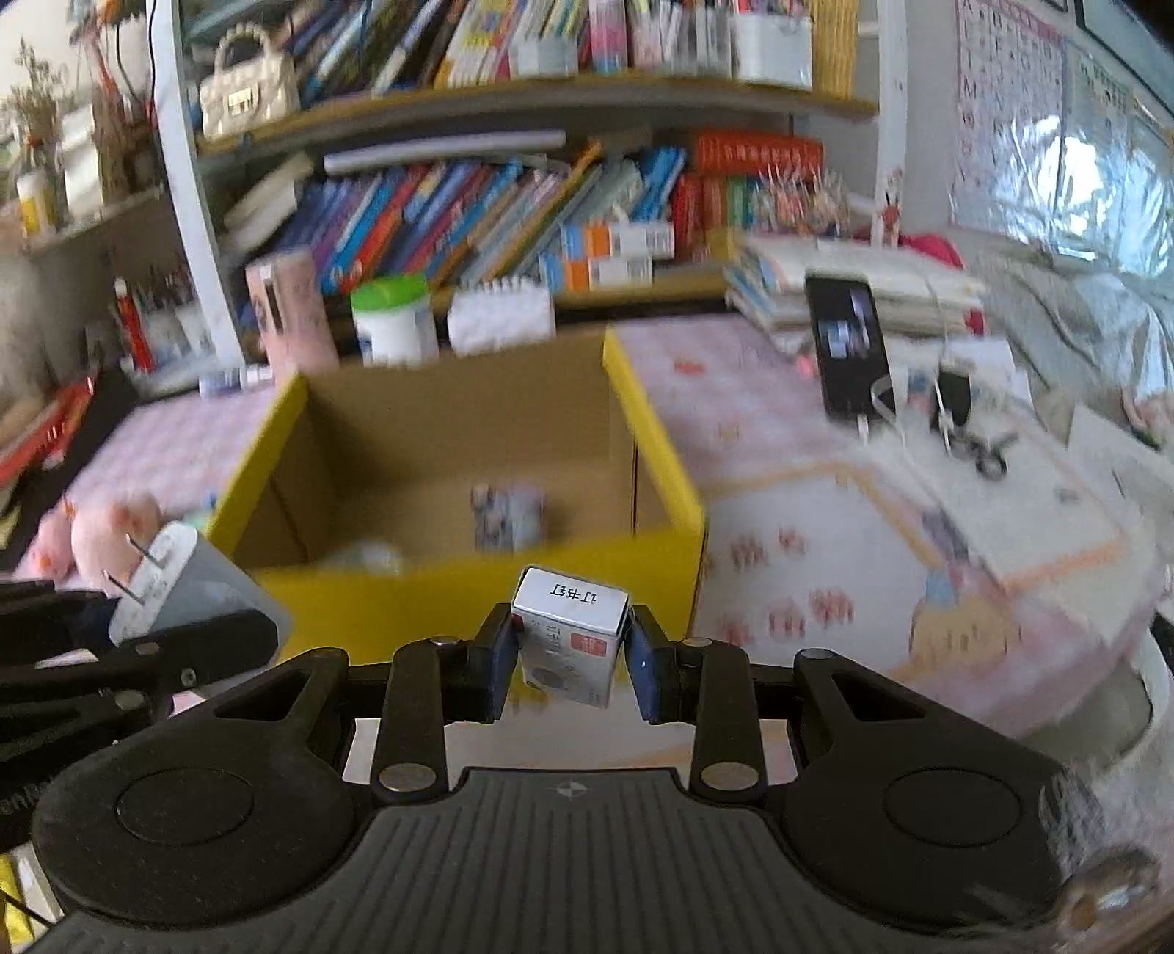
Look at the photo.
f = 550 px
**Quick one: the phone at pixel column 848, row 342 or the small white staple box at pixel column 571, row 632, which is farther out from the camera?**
the phone

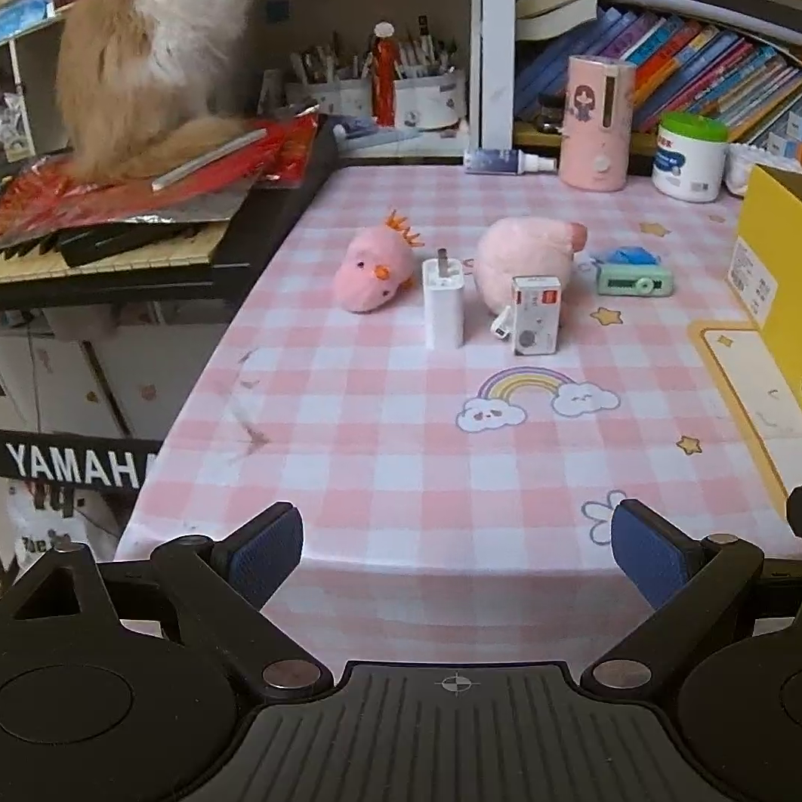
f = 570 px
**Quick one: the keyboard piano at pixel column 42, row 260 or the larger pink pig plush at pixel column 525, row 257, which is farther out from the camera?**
the keyboard piano

